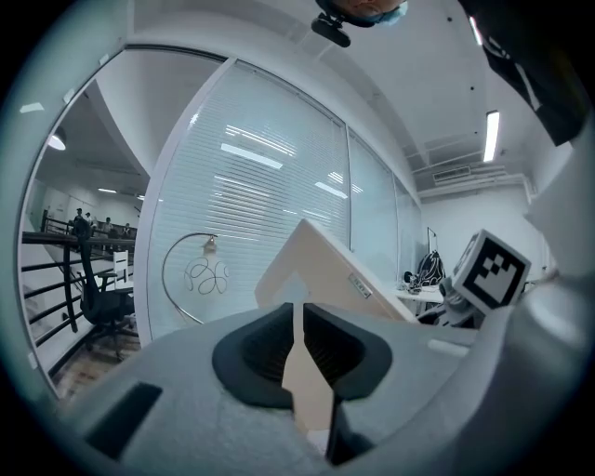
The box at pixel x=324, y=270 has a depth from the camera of 20.9 cm.
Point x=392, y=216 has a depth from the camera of 159.8 cm.
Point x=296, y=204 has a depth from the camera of 76.0 cm.
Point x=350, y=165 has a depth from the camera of 111.9 cm.
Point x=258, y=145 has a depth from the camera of 65.1 cm.
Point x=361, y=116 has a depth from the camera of 142.2 cm.
